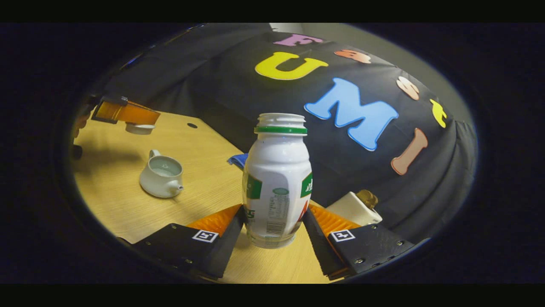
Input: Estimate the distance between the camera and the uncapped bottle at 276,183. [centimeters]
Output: roughly 9.8 centimeters
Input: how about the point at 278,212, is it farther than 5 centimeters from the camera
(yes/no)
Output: yes
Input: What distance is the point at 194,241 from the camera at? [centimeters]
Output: roughly 6.4 centimeters
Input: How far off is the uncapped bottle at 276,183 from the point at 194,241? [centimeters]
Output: roughly 7.2 centimeters
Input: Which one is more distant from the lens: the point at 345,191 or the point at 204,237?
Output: the point at 345,191
